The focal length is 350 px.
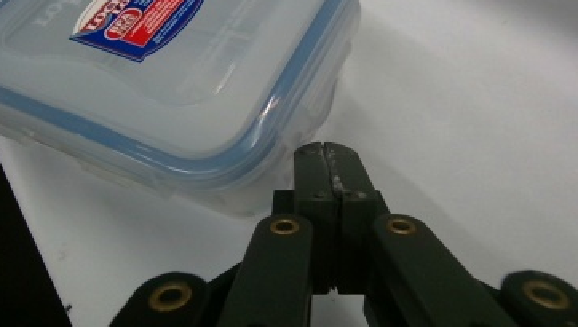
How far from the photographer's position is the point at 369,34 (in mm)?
161

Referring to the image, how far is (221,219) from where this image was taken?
131mm

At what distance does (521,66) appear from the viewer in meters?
0.14

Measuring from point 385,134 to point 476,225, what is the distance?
4.6 cm

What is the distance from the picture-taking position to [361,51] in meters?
0.16

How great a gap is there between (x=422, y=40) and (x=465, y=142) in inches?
2.17

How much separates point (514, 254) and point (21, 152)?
211 mm

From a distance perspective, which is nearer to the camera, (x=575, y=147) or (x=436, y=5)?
(x=575, y=147)

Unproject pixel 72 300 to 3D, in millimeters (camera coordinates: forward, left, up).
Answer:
(127, 78, -50)

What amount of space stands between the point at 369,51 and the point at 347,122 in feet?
0.13

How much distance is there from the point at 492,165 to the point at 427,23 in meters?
0.08

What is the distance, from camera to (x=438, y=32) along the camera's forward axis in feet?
0.50

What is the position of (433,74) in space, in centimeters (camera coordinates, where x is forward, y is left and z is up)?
(14.3, -6.1, 3.8)

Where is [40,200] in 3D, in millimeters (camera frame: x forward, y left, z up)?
(153, 107, -16)

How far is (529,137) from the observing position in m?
0.12

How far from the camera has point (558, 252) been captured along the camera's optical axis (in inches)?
4.06

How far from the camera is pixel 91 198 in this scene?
0.15 metres

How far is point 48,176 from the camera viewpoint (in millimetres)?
158

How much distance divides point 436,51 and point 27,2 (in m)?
0.17
